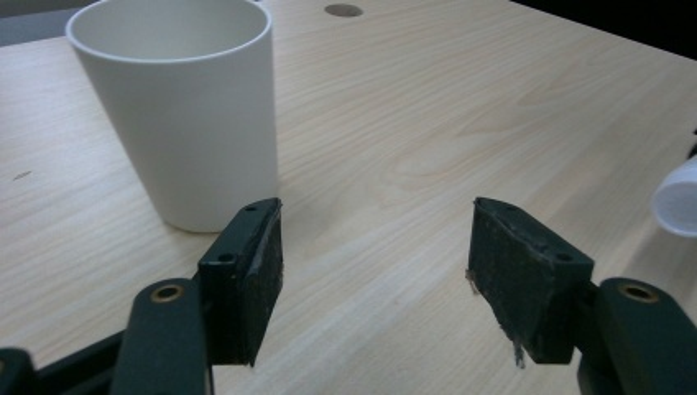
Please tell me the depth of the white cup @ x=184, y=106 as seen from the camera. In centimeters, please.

13.0 cm or so.

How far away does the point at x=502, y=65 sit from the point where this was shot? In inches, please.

It's 14.4 in away.

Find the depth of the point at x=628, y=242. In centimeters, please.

Maybe 20.7 cm.

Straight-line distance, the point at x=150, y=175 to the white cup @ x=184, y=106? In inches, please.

1.9 in or so.

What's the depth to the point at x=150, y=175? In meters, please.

Roughly 0.160 m from the viewpoint.

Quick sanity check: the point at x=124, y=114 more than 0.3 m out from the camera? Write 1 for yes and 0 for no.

0

